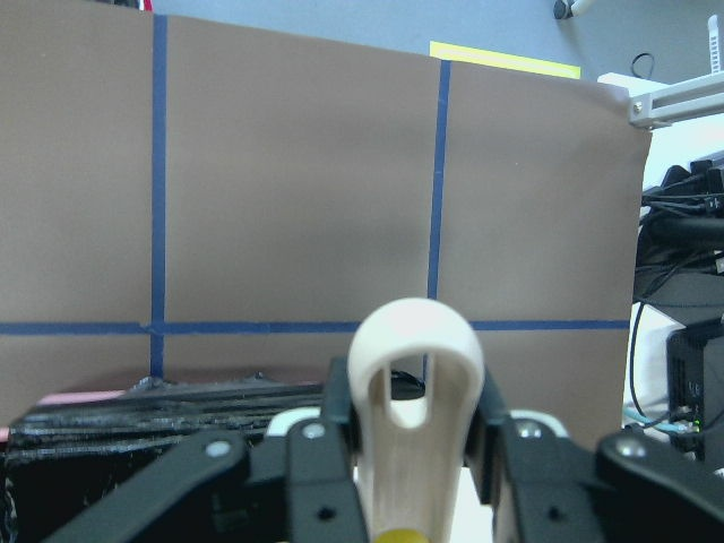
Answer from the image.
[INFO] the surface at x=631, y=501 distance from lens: 97 mm.
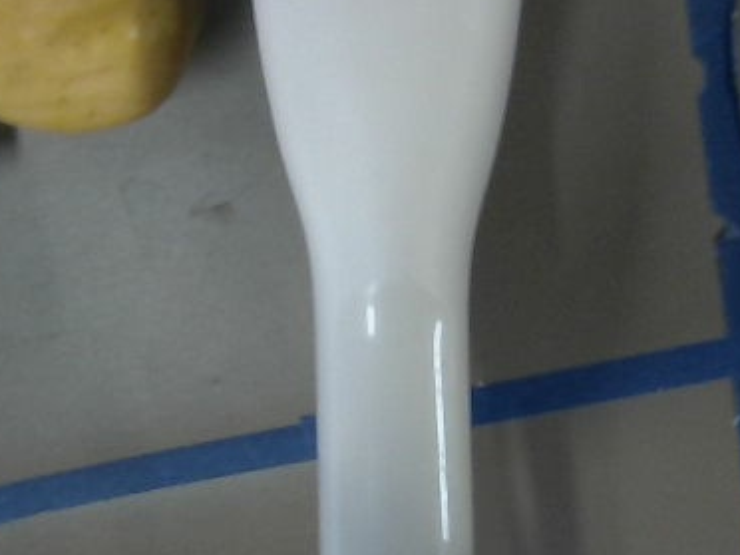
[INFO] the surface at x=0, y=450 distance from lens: 217 mm.
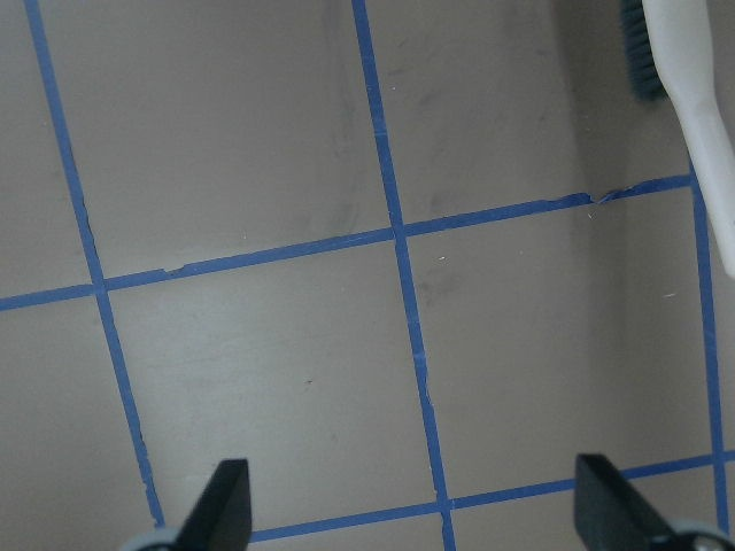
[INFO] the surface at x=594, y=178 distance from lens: 417 mm.
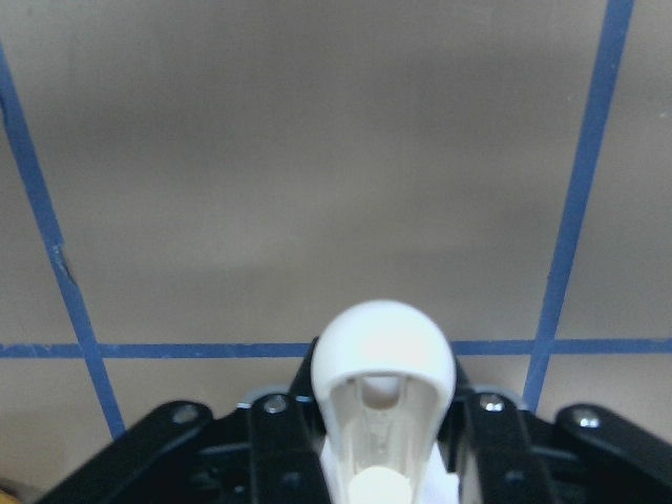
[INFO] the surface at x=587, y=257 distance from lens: 229 mm.
